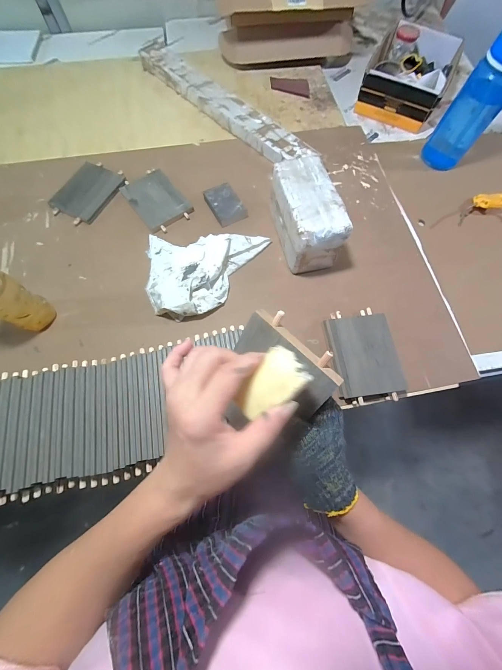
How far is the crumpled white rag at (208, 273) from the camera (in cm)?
57.4
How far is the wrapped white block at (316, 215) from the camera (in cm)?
58.1
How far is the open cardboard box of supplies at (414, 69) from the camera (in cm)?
79.3
